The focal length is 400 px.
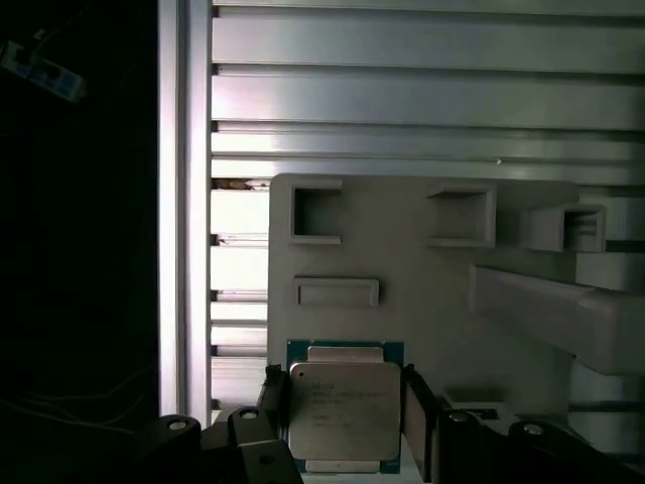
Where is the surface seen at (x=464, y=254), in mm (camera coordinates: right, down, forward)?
(100, 4, 278)

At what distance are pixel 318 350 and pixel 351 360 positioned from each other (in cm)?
1.3

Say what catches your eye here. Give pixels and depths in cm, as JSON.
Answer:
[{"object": "ribbed metal desk", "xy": [403, 101], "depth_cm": 28.0}, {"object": "cpu", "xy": [344, 409], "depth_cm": 14.9}, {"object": "grey fixture plate", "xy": [403, 262], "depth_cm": 27.8}, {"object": "pockets", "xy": [314, 212], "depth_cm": 27.7}]

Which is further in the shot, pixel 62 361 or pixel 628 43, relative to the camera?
pixel 62 361

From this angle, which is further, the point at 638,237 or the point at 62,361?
the point at 62,361

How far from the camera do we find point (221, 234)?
0.933ft

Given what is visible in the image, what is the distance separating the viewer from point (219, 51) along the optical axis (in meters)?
0.277

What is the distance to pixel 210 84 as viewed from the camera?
0.916ft

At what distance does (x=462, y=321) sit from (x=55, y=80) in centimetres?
125.8

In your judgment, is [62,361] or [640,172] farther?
[62,361]

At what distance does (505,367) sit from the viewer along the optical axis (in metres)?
0.284

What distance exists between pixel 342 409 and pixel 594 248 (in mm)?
197

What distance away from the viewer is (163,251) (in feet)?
0.926

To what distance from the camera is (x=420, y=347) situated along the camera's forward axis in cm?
28.2

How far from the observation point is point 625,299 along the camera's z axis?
0.142m

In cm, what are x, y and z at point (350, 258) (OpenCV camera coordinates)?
(2.1, 0.6, 27.8)

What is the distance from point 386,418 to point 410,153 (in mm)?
190

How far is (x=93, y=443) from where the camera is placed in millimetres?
1160
